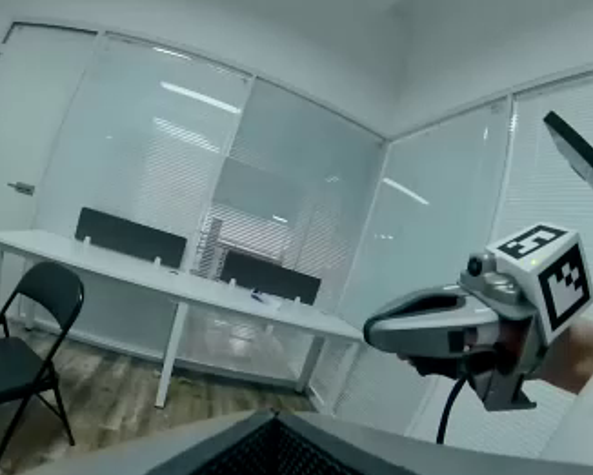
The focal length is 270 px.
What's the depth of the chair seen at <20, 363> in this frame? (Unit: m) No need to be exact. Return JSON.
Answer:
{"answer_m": 0.7}
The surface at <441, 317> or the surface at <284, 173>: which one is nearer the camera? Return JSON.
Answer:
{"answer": "surface at <441, 317>"}
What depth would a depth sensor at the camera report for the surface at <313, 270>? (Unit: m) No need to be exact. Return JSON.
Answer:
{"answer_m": 2.2}
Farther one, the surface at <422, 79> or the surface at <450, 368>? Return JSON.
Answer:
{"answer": "surface at <422, 79>"}
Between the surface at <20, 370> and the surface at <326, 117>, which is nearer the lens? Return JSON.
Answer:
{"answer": "surface at <20, 370>"}
